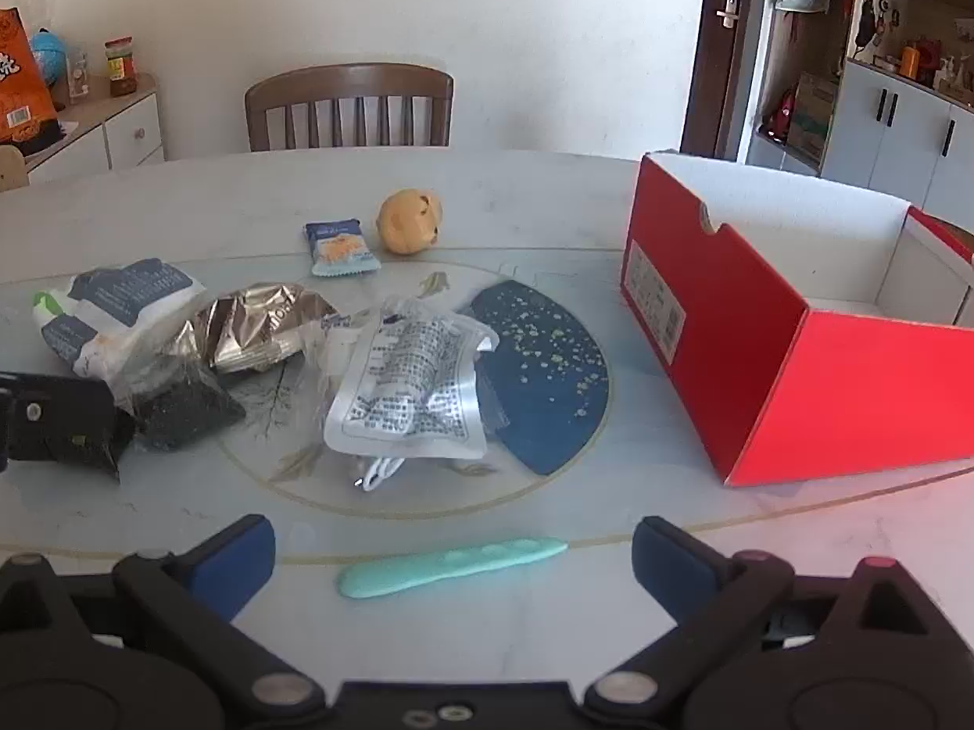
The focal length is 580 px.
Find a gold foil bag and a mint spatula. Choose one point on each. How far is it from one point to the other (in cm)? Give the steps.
Gold foil bag: pixel (259, 329), depth ≈ 30.8 cm
Mint spatula: pixel (451, 567), depth ≈ 23.2 cm
Difference across the image ≈ 15.0 cm
Depth difference = 30.8 − 23.2 = 7.6 cm
Total distance = √(difference across the image² + depth difference²) = √(15.0² + 7.6²) = 16.8 cm
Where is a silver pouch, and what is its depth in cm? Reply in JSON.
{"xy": [412, 391], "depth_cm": 25.6}
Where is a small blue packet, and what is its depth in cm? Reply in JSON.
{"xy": [339, 248], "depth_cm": 42.3}
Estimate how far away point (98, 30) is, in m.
0.963
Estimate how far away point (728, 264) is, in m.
0.263
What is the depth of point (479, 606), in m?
0.224
